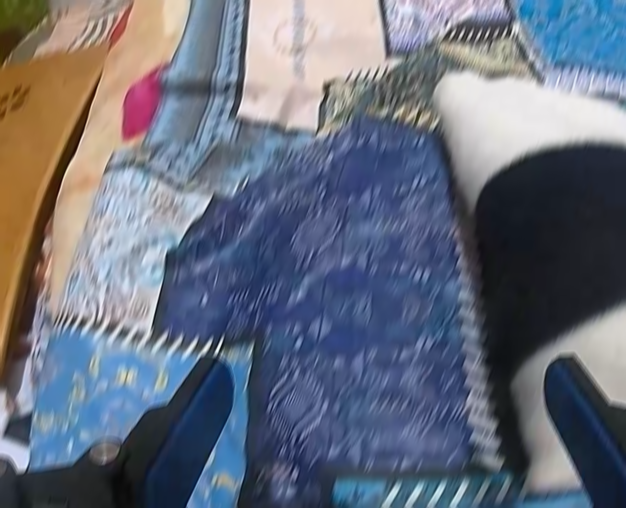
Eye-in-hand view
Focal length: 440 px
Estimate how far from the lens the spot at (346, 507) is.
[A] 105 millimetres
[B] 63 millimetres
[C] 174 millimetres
C
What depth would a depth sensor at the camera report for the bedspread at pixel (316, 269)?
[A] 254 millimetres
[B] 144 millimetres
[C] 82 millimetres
A
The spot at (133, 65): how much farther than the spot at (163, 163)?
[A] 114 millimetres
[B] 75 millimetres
A
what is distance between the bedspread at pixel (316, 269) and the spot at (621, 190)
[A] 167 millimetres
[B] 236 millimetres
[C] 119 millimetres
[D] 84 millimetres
A
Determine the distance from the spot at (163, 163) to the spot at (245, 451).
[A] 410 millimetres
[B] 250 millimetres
B
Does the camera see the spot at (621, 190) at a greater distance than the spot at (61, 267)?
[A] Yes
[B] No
B
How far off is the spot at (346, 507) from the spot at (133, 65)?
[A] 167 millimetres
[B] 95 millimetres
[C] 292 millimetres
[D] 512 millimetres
D
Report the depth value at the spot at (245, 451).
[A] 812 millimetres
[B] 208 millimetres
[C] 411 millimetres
B
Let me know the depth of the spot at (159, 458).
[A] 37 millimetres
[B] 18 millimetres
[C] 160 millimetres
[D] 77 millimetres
D
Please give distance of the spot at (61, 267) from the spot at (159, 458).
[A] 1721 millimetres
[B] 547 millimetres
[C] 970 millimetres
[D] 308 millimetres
D
